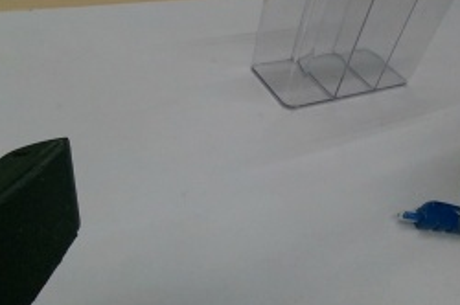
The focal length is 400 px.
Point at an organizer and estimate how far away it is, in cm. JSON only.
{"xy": [357, 0], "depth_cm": 24.5}
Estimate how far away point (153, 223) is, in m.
0.202
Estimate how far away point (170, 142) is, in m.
0.245
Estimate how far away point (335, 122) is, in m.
0.286
